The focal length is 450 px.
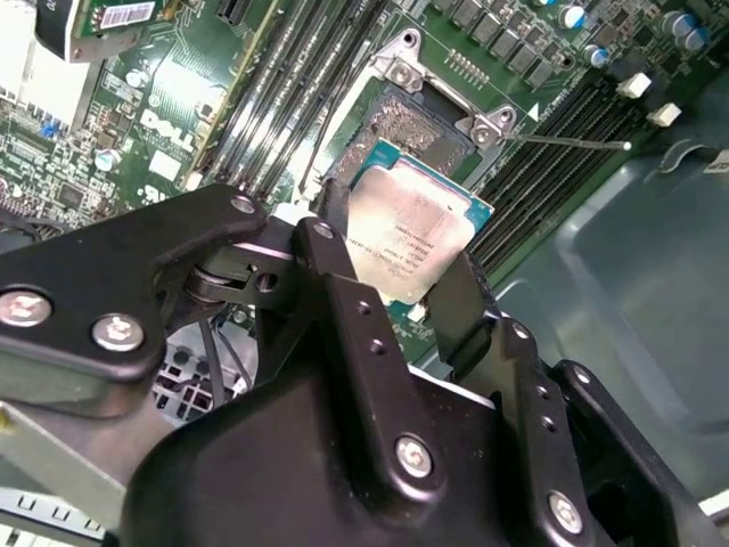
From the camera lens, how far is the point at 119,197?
23.7cm

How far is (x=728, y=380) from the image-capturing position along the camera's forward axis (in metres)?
0.135

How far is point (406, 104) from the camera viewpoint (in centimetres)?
20.5

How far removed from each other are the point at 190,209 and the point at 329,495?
6.6 cm

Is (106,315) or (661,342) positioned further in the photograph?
(661,342)

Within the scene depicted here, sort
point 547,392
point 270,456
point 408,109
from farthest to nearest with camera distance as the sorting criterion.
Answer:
point 408,109 > point 547,392 > point 270,456

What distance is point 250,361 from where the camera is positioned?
0.322 metres

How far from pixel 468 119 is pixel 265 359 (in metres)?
0.154

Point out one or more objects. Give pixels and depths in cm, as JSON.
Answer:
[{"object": "socket", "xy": [424, 123], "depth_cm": 21.0}, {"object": "cpu", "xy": [416, 234], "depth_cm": 15.3}]

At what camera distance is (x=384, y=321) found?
0.089 metres

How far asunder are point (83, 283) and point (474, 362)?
95 millimetres

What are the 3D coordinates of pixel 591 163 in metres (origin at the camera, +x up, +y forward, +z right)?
(0.051, 0.216, 0.110)

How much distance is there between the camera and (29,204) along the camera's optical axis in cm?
24.1

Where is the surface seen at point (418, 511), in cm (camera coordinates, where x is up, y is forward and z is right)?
(-3.2, 6.0, 0.7)

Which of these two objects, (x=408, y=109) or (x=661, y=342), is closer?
(x=661, y=342)

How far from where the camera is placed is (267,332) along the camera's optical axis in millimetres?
111

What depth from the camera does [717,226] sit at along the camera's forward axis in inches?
6.50

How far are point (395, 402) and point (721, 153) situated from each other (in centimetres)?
18.6
